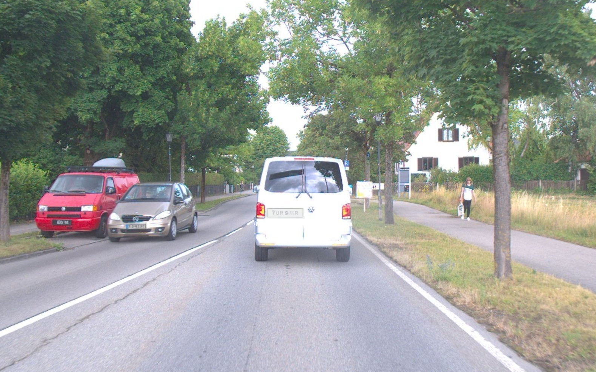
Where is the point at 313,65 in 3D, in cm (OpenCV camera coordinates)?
(47, -355, 1884)

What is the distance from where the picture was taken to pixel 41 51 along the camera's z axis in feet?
42.8

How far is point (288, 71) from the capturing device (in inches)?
730

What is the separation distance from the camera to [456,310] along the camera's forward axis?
7.49 metres

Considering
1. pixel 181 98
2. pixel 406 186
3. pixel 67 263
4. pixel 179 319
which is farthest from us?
pixel 406 186

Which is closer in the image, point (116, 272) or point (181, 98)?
point (116, 272)

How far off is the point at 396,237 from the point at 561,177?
133 ft

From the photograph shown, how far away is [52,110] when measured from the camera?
14.8 meters

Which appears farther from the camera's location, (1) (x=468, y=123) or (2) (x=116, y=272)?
(2) (x=116, y=272)

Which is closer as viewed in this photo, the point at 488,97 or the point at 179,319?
the point at 179,319

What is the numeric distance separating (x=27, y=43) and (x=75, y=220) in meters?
5.98

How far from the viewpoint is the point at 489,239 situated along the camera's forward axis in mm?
16791

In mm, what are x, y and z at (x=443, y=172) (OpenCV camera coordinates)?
(12671, -1069, 52803)

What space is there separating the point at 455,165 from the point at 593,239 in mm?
44823

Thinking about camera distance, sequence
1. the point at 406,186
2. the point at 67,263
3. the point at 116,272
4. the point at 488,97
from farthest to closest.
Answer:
the point at 406,186
the point at 67,263
the point at 116,272
the point at 488,97

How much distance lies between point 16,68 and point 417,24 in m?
8.53

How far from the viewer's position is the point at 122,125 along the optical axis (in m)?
34.8

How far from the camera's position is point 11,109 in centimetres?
1300

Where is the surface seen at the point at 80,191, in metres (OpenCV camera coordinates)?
(-6.44, 0.14, 18.26)

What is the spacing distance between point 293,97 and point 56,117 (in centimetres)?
814

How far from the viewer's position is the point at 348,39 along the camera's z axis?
19.5 m

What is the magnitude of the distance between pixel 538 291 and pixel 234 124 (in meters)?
27.4

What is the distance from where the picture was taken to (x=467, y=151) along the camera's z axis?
195ft
